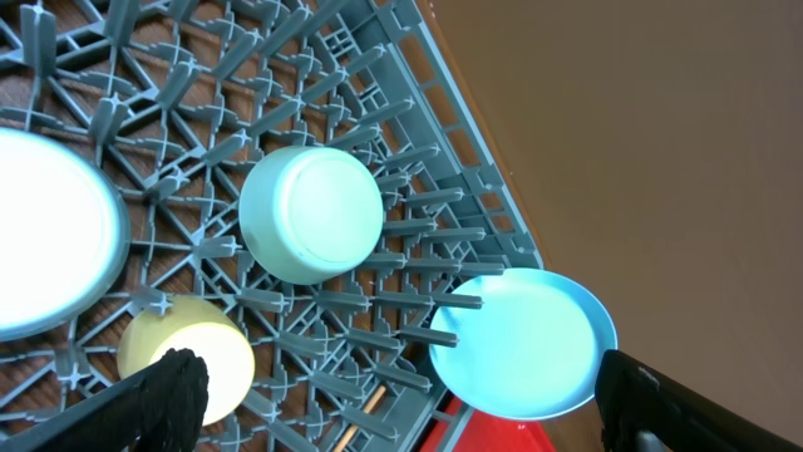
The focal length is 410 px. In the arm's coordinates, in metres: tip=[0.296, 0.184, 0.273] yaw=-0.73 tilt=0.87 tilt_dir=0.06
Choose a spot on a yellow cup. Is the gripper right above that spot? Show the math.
Yellow cup: at (196, 328)
Going straight down, the gripper lands at: (191, 309)
Error right in the image ≈ -0.003 m
Error up in the image ≈ -0.008 m
Image right, in the arm's axes = (cos(yaw), sin(yaw)) = (cos(-0.73), sin(-0.73)) = (0.745, -0.667)
Image up, in the arm's axes = (-sin(yaw), cos(yaw)) = (0.667, 0.745)
Move = error right × image right + error up × image up = -0.003 × (0.745, -0.667) + (-0.008) × (0.667, 0.745) = (-0.008, -0.004) m
Target = tip + move = (0.296, 0.184) + (-0.008, -0.004) = (0.288, 0.180) m
Length of the move = √((-0.008)² + (-0.004)²) = 0.009 m
Lined up (within 0.02 m)? 0.009 < 0.02, so yes
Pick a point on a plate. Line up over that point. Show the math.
Plate: at (520, 368)
Going straight down, the gripper lands at: (191, 309)
Error right in the image ≈ 0.291 m
Error up in the image ≈ -0.069 m
Image right, in the arm's axes = (cos(yaw), sin(yaw)) = (cos(-0.73), sin(-0.73)) = (0.745, -0.667)
Image up, in the arm's axes = (-sin(yaw), cos(yaw)) = (0.667, 0.745)
Move = error right × image right + error up × image up = 0.291 × (0.745, -0.667) + (-0.069) × (0.667, 0.745) = (0.171, -0.246) m
Target = tip + move = (0.296, 0.184) + (0.171, -0.246) = (0.467, -0.062) m
Length of the move = √(0.171² + (-0.246)²) = 0.300 m
Already lined up (within 0.02 m)? 0.300 ≥ 0.02, so no
